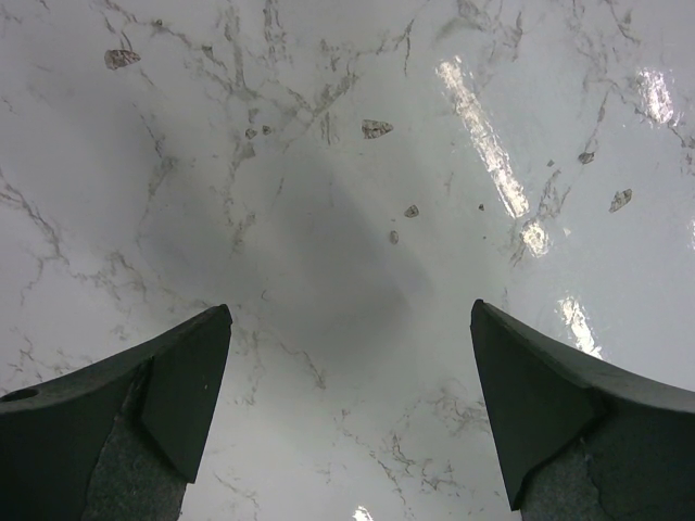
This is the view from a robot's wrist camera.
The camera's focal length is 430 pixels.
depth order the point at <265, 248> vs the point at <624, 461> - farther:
point at <265, 248>
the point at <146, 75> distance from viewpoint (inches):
5
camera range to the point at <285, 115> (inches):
6
